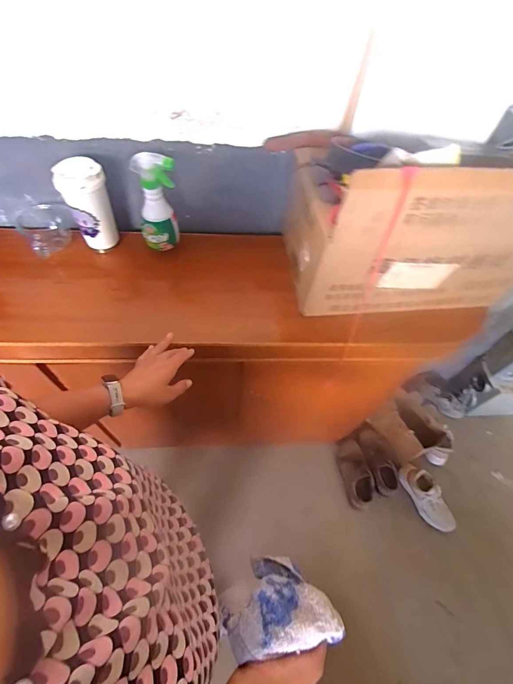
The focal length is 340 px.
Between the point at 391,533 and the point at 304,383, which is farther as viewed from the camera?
the point at 391,533

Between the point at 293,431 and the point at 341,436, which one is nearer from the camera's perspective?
the point at 293,431

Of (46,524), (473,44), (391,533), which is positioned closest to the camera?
(46,524)

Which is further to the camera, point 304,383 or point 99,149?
point 304,383

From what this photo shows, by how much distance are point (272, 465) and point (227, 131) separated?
1.204 metres

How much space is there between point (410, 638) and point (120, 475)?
143.5cm

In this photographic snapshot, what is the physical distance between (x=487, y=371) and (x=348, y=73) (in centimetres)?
140.3

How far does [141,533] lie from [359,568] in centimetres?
128.0

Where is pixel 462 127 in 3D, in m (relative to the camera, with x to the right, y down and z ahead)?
(0.416, -0.434, 0.674)

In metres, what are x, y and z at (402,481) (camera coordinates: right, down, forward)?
(0.584, 0.554, 1.394)

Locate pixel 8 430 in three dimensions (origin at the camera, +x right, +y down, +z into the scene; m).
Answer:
(-0.187, 0.066, 0.262)

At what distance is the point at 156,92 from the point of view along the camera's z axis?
569 mm

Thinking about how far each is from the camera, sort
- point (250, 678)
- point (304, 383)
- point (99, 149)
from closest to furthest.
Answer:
point (250, 678) < point (99, 149) < point (304, 383)

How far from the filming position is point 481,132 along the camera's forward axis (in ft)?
2.258

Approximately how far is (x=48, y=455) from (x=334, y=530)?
4.239ft

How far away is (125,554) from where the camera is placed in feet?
0.882

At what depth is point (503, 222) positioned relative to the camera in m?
0.538

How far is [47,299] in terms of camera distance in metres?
0.707

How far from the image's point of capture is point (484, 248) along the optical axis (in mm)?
590

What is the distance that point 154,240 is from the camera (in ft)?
2.457

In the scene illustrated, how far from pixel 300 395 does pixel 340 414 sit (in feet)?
0.809

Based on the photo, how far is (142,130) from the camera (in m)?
0.651

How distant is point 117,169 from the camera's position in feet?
2.280
